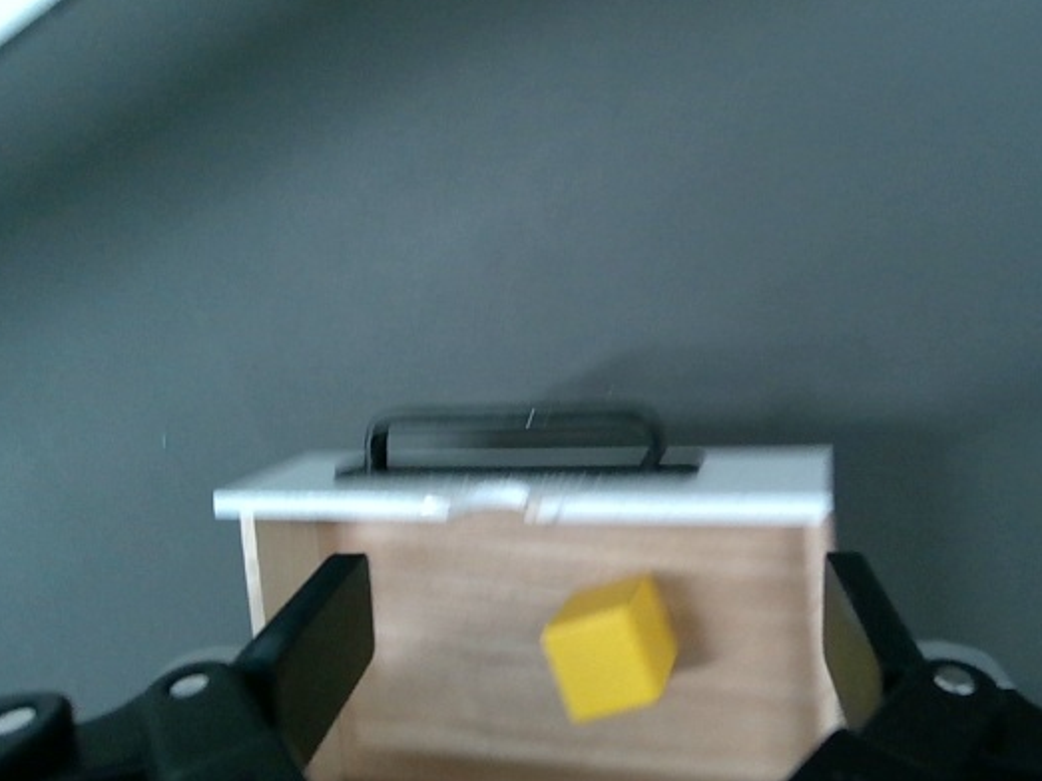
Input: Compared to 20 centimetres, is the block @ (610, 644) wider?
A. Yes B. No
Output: B
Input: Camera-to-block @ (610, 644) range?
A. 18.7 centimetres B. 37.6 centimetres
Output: B
